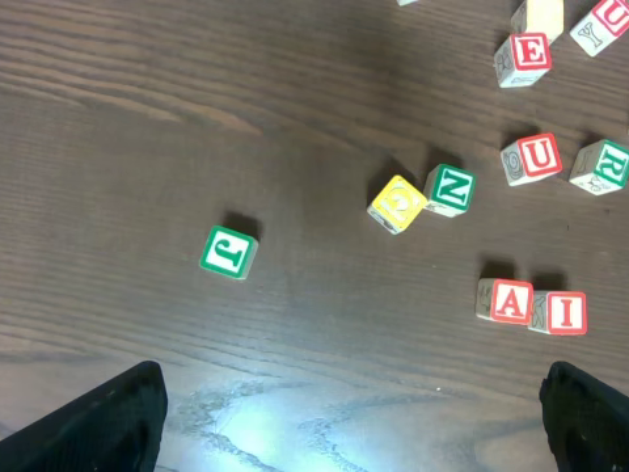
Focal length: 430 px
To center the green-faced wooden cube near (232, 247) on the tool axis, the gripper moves 3.2 in left and 2.4 in down.
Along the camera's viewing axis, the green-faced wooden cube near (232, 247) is 11.4 in out.
